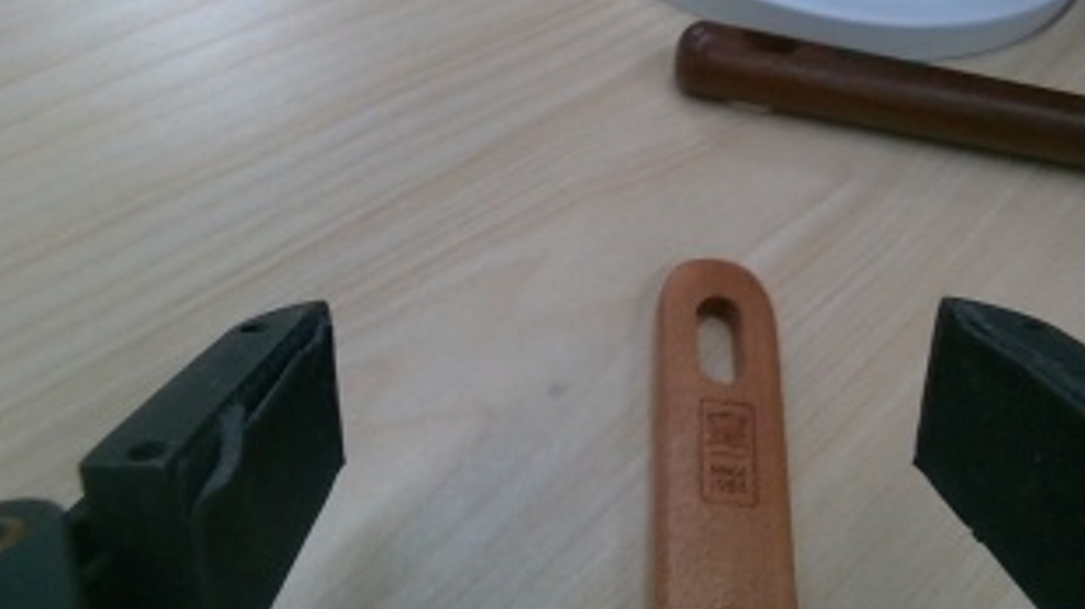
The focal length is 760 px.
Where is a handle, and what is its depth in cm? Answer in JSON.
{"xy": [918, 96], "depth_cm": 19.3}
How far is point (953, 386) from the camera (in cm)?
9.0
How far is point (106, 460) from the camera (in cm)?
6.3
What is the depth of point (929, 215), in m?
0.191
